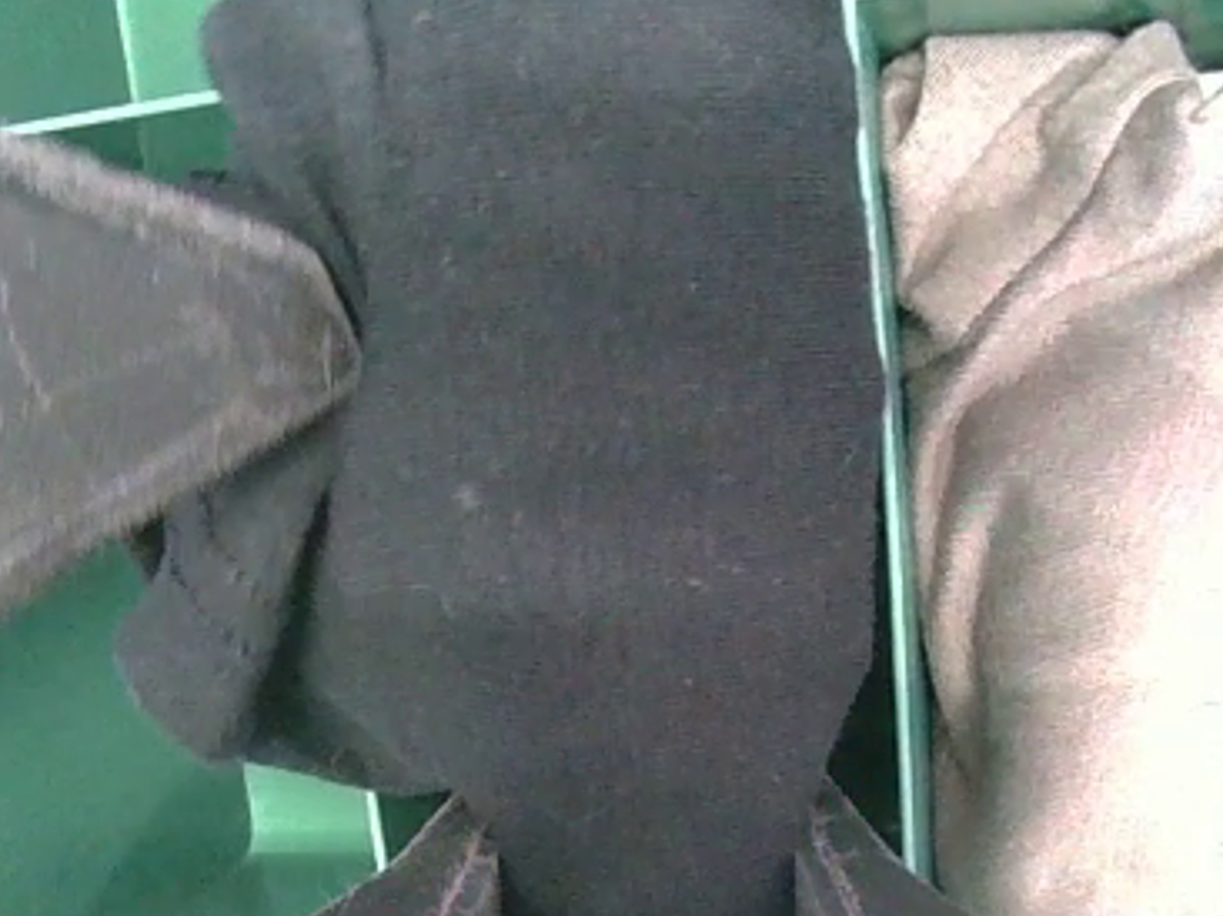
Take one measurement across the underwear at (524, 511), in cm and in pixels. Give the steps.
Actual span: about 5.2 cm
Edges: (247, 473), (873, 560)
Span in the image = sqrt((873 - 247)^2 + (560 - 473)^2) = 632 px
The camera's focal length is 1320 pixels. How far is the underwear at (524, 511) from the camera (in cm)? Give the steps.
Distance from the camera = focal length * actual span / span in the image = 1320 * 5.2 / 632 = 10.9 cm
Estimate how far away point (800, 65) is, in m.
0.102
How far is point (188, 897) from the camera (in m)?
0.217
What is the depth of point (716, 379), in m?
0.105
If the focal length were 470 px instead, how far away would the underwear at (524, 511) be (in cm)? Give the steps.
Distance from the camera = focal length * actual span / span in the image = 470 * 5.2 / 632 = 3.9 cm
